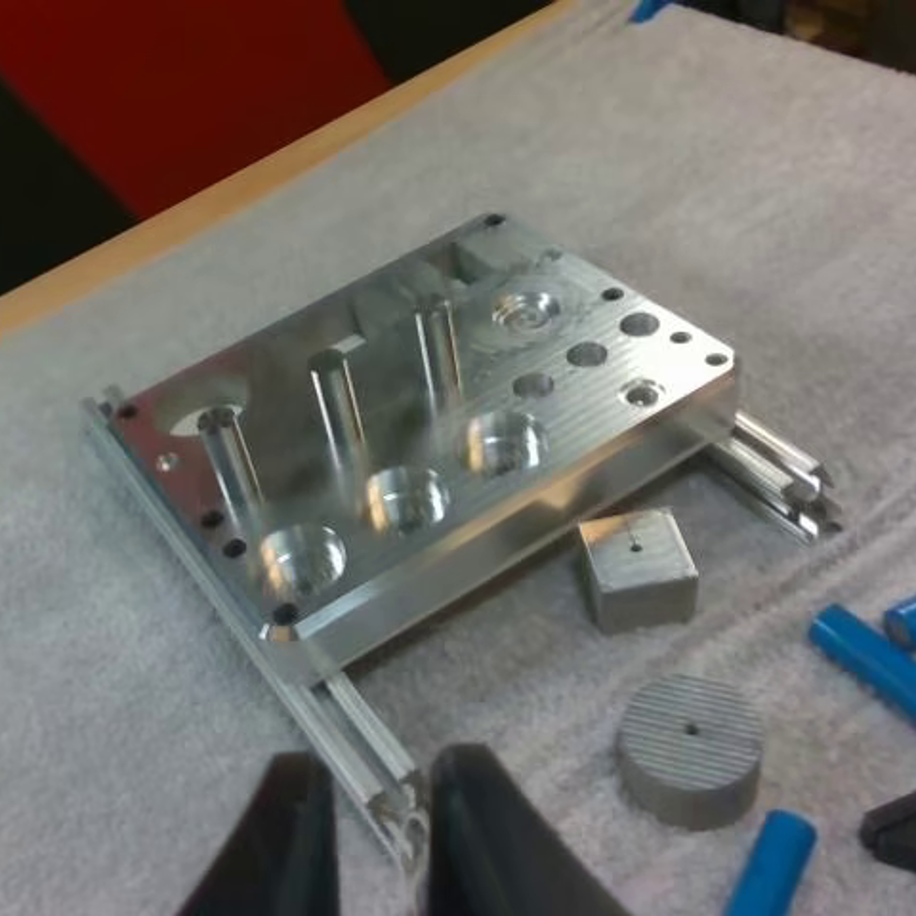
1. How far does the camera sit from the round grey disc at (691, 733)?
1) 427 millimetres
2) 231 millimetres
1) 427 millimetres
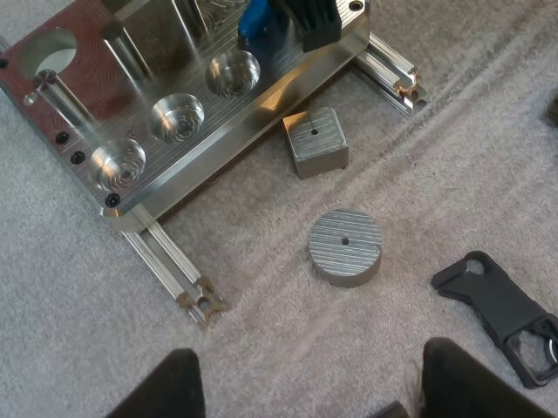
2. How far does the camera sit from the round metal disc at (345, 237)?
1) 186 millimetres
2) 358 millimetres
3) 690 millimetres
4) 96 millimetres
2) 358 millimetres
